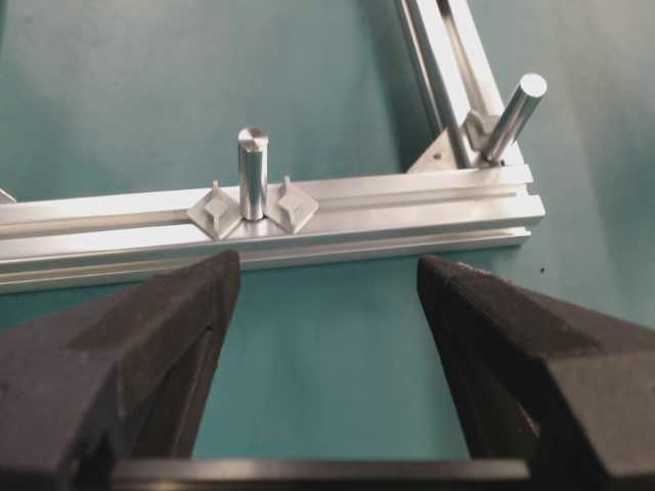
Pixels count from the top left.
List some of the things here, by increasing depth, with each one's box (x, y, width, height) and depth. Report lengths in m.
1. metal cylindrical pin: [238, 127, 31, 94]; 0.253 m
2. metal cylindrical pin: [483, 74, 65, 88]; 0.281 m
3. metal corner bracket: [0, 0, 545, 293]; 0.319 m

